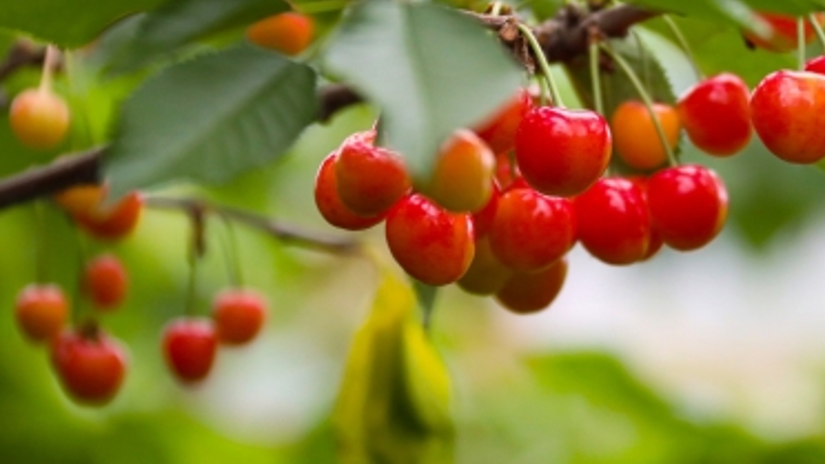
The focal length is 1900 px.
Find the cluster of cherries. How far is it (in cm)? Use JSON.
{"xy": [568, 185], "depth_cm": 37.5}
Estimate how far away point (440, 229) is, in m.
0.375
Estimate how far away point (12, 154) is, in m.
0.575
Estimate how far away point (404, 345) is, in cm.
53.8
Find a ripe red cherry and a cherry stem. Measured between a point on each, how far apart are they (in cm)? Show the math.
Ripe red cherry: pixel (799, 114), depth: about 39.1 cm
Cherry stem: pixel (644, 101), depth: about 45.4 cm
Gap in the image plane: about 2.8 cm
Depth gap = 45.4 - 39.1 = 6.3 cm
Straight-line distance = sqrt(gap in the image plane^2 + depth gap^2) = sqrt(2.8^2 + 6.3^2) = 6.9 cm
